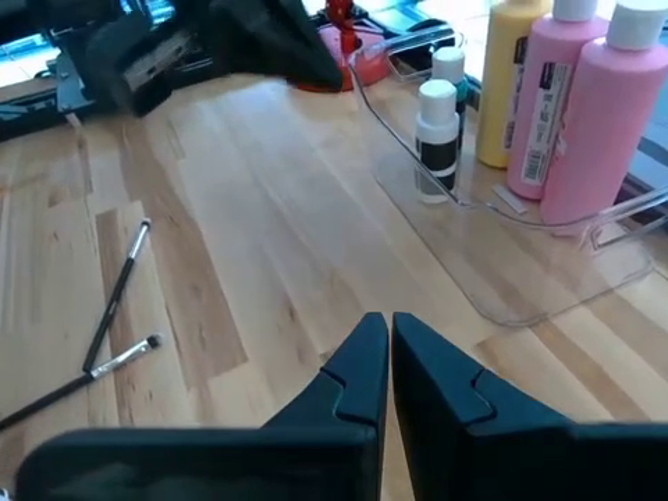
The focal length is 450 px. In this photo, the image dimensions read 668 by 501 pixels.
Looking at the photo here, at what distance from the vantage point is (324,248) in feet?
1.223

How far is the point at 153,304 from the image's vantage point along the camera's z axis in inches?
13.85

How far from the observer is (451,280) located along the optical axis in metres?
0.333

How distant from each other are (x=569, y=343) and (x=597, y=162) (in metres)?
0.126

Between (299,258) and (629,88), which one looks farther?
(299,258)

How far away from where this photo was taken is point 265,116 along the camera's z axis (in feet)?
1.754

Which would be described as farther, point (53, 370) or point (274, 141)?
point (274, 141)

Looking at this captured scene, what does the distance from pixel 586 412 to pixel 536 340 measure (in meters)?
0.053

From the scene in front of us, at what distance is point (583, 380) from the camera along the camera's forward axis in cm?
26.8

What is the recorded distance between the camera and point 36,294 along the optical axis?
374 mm

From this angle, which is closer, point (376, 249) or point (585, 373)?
point (585, 373)

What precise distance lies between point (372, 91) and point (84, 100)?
35.9 cm

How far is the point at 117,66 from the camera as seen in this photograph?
0.729ft

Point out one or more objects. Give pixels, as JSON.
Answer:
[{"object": "clear bin", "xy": [551, 265]}]

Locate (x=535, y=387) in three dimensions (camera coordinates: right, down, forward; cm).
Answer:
(12.4, 8.4, 26.9)

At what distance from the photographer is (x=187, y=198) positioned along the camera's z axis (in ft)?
1.447

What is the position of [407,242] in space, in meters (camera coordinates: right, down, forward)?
(0.060, -0.006, 0.365)

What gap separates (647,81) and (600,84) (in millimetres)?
26
